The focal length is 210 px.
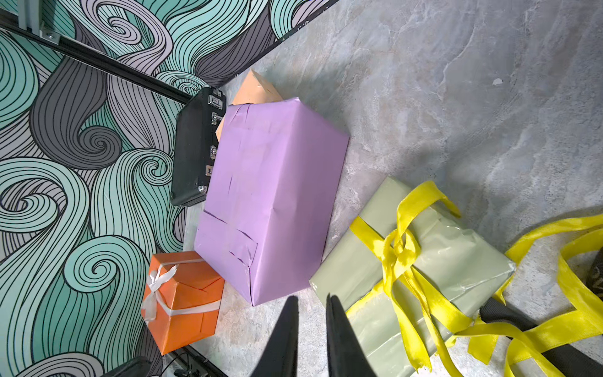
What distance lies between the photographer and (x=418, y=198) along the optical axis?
0.20 m

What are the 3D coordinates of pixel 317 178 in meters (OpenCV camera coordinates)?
(0.015, -0.010, 0.304)

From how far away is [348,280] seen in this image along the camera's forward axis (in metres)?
0.25

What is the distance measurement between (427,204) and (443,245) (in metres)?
0.04

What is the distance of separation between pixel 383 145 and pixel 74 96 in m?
0.81

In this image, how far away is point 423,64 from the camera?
29.6cm

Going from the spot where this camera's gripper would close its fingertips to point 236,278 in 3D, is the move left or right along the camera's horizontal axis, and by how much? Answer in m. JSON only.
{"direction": "left", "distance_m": 0.091}

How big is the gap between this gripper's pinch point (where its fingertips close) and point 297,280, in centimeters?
23.3

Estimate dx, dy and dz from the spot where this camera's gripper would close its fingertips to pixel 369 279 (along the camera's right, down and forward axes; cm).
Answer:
(6.9, 4.5, 14.0)

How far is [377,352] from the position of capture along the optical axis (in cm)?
22.3

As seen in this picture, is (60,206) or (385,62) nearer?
(385,62)

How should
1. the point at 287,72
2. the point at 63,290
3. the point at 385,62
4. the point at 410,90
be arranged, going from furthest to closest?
the point at 63,290 → the point at 287,72 → the point at 385,62 → the point at 410,90

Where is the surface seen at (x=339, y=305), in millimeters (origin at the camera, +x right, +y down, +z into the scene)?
(13, 44, 84)

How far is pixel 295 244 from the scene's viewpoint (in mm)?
299

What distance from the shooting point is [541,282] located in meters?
0.20

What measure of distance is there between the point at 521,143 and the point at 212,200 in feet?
1.29

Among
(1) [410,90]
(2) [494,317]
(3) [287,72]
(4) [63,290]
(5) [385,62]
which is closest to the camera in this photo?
(2) [494,317]

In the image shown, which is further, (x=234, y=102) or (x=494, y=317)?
(x=234, y=102)

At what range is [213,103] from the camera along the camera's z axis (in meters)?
0.61

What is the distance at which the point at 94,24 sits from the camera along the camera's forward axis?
53.2 cm

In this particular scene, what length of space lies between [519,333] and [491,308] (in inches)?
0.99

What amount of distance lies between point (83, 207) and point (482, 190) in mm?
865

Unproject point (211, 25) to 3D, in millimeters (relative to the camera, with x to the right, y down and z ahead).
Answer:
(-242, -379, 534)

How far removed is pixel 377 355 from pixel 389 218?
0.443ft

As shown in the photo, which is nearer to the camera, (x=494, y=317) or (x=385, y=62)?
(x=494, y=317)

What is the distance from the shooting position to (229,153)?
1.060ft

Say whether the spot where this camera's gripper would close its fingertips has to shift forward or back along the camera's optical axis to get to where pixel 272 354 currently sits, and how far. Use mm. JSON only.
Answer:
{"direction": "back", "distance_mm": 32}
